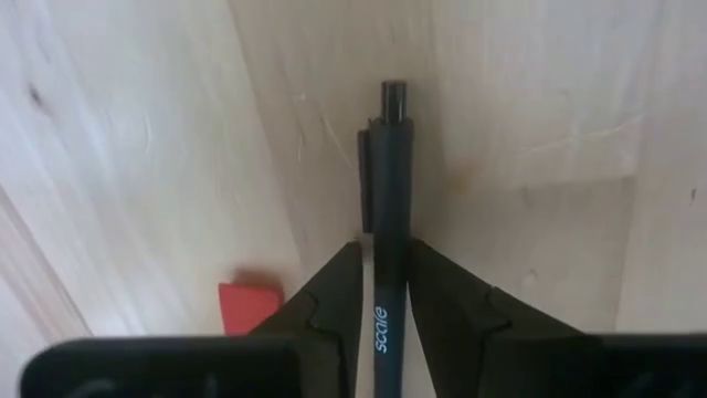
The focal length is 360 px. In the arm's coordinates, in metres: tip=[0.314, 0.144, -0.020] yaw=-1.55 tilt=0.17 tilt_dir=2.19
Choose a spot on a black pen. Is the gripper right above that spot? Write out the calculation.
Black pen: at (386, 209)
Going straight down, the gripper lands at: (387, 258)
Error right in the image ~ -0.001 m
Error up in the image ~ 0.024 m
Image right, in the arm's axes = (cos(yaw), sin(yaw)) = (cos(-1.55), sin(-1.55)) = (0.021, -1.000)
Image up, in the arm's axes = (-sin(yaw), cos(yaw)) = (1.000, 0.021)
Move = error right * image right + error up * image up = -0.001 * (0.021, -1.000) + 0.024 * (1.000, 0.021) = (0.024, 0.002) m
New position = tip + move = (0.314, 0.144) + (0.024, 0.002) = (0.338, 0.146) m
Length of the move = sqrt(0.024**2 + 0.002**2) = 0.024 m
Lined up (within 0.02 m)? 0.024 >= 0.02, so no
